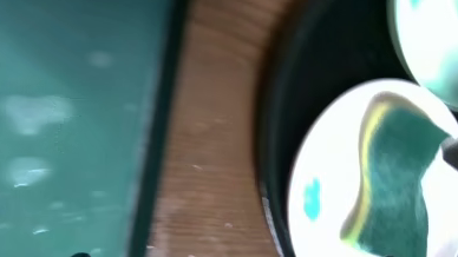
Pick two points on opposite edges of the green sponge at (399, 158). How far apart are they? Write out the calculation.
Actual size ≈ 12.3 cm
Opposite edges: (381, 256), (410, 102)
Apparent size = √((410 − 381)² + (256 − 102)²) = 157 px
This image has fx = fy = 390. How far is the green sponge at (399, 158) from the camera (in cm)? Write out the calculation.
Distance from the camera = focal length × actual size ÷ apparent size = 390 × 12.3 ÷ 157 = 30.6 cm
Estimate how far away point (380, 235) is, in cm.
29.8
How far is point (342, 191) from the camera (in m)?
0.299
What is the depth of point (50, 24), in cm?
22.1
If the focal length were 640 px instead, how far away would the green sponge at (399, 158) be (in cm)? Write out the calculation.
Distance from the camera = focal length × actual size ÷ apparent size = 640 × 12.3 ÷ 157 = 50.1 cm
